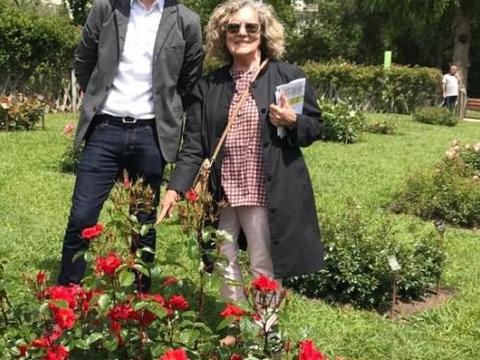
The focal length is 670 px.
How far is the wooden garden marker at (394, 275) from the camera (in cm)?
373.9
